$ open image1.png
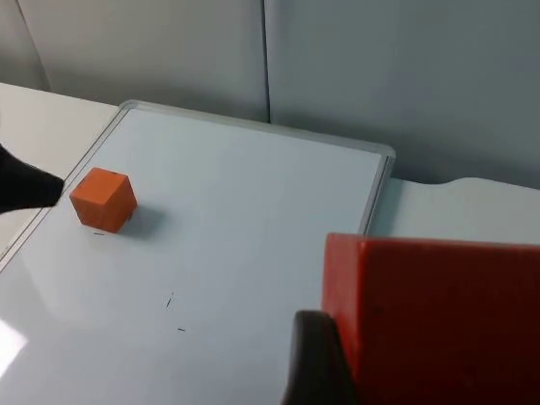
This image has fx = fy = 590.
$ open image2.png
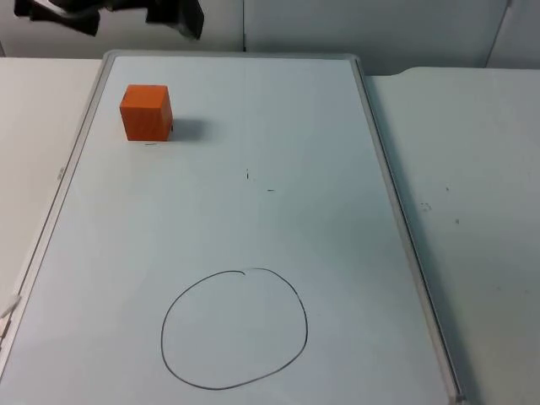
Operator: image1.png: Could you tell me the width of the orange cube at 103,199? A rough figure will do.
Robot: 7 centimeters
